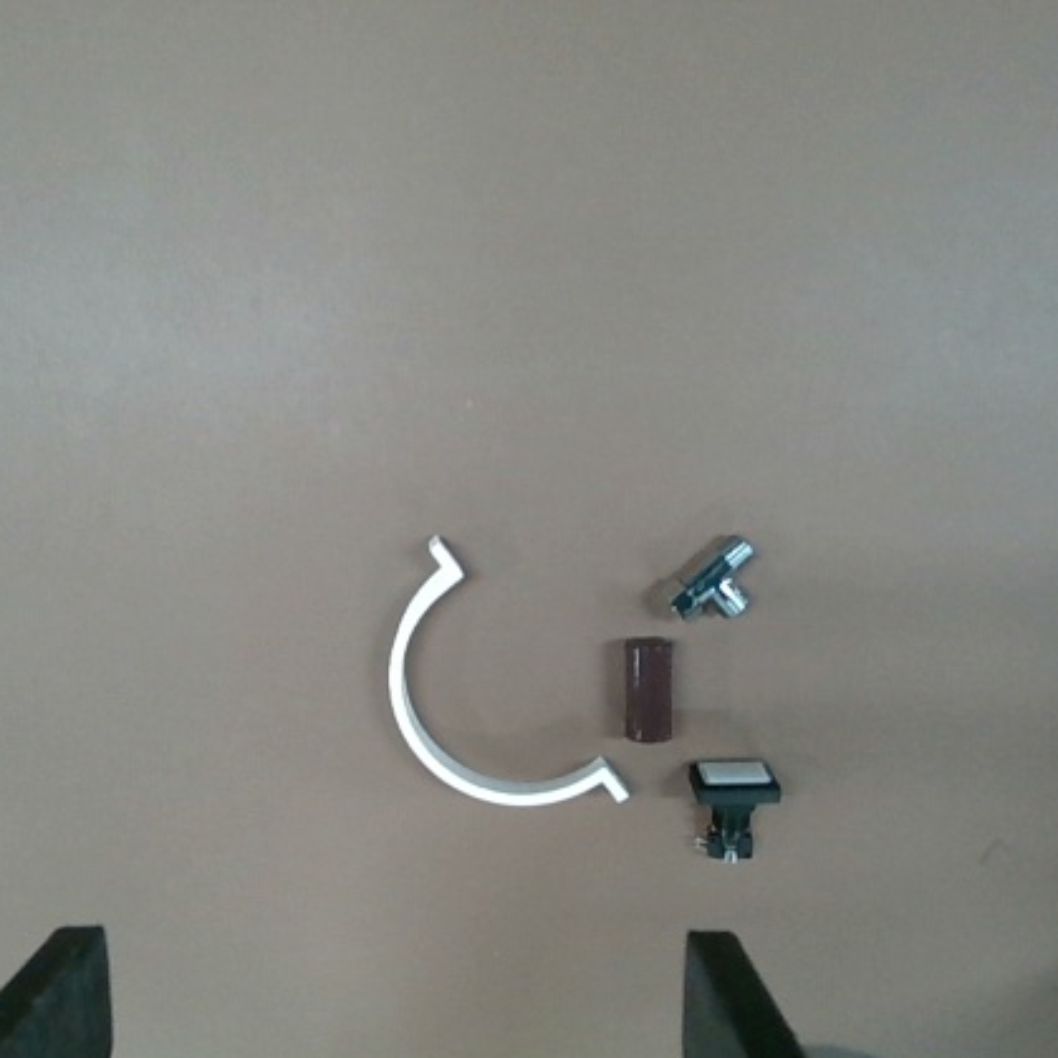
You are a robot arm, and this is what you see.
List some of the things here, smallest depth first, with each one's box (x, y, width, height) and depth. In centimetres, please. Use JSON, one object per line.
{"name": "dark brown cylinder", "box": [624, 636, 50, 106], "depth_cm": 58.9}
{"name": "white curved plastic part", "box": [389, 535, 240, 273], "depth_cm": 60.7}
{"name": "black plastic part", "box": [687, 760, 96, 101], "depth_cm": 61.6}

